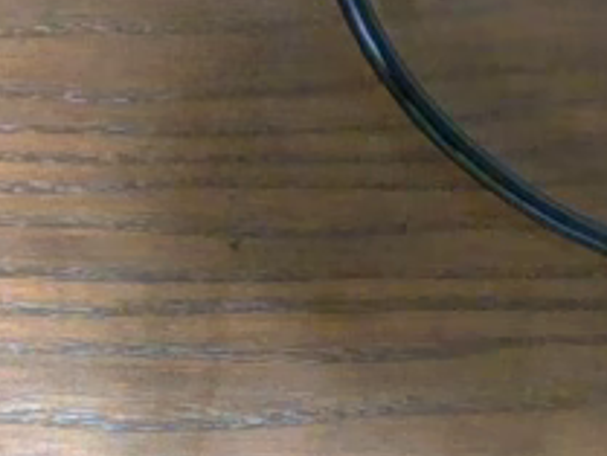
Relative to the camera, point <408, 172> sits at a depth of 0.162 m.
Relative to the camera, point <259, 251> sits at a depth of 0.161 m.
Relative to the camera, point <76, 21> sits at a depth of 0.165 m.
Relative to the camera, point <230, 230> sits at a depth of 0.161 m.
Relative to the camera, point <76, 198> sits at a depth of 0.162 m.
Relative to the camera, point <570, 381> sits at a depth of 0.158 m.
